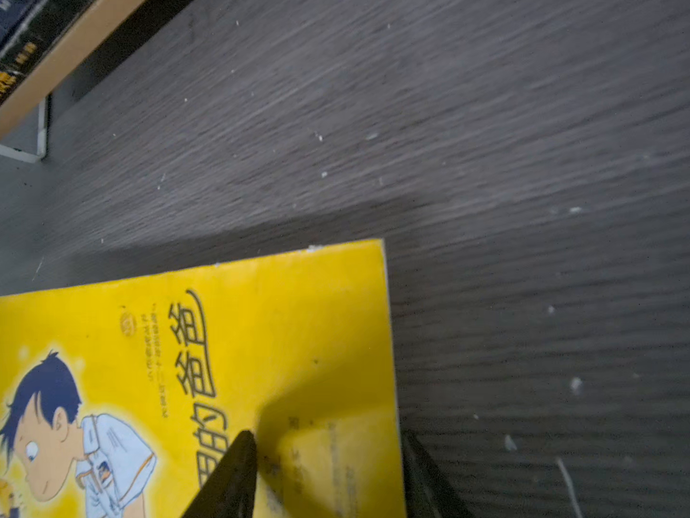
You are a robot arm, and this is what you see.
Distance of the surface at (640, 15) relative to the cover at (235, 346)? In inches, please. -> 5.4
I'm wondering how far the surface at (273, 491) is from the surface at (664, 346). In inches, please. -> 4.1
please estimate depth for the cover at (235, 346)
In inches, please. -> 4.0
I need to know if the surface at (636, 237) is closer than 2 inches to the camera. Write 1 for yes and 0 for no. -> 0
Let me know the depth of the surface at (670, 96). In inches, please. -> 3.3
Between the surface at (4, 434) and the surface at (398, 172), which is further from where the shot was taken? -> surface at (4, 434)
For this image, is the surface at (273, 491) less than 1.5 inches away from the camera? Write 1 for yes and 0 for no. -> 0
